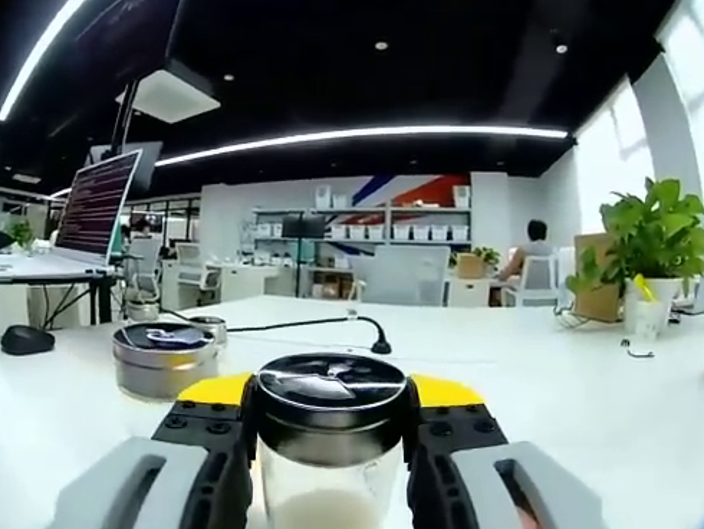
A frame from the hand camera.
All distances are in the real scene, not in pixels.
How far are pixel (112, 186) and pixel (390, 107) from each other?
3.46m

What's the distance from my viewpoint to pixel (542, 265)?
2.10m

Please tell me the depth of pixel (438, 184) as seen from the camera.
5.00m

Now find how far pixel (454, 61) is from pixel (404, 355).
2.92m

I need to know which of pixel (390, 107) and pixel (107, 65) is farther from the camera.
pixel (390, 107)

